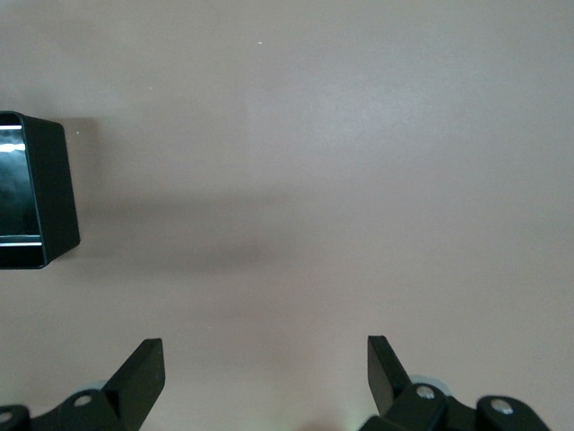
If I'm looking through this camera, how far away is pixel (435, 212)? -> Relative to the camera, pixel (435, 212) sits at a depth of 59.7 centimeters.
Checking: how far is pixel (218, 268) from my camera right now? -> The camera depth at pixel (218, 268) is 64.3 centimeters.
Depth reading at pixel (369, 34)? -> The camera depth at pixel (369, 34) is 55.0 centimeters.
